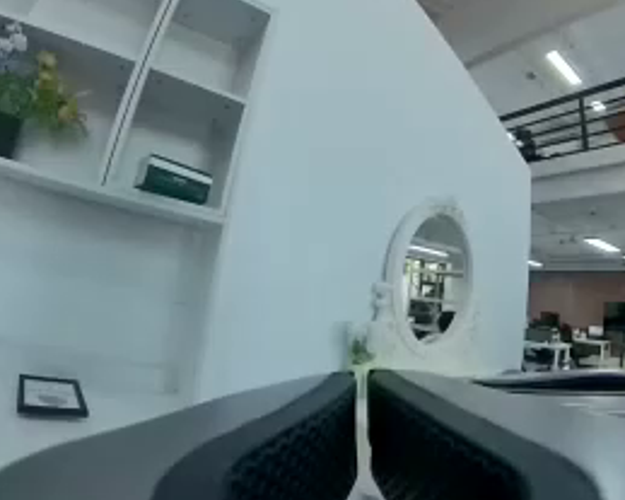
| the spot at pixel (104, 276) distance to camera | 37.4 inches |
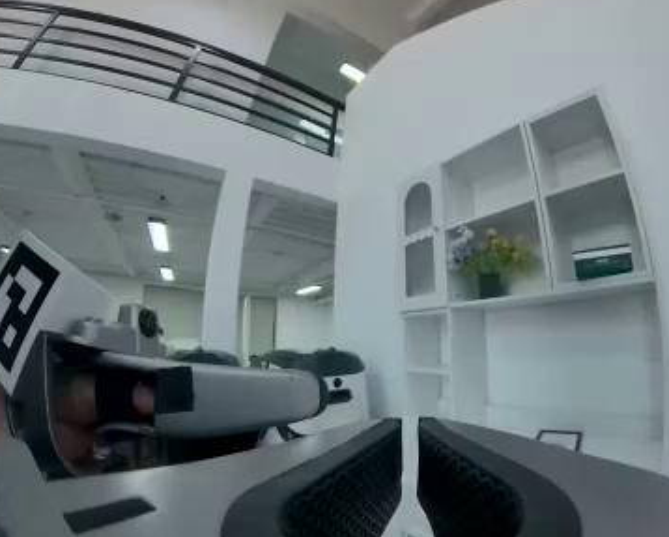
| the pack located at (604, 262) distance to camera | 20.5 inches |
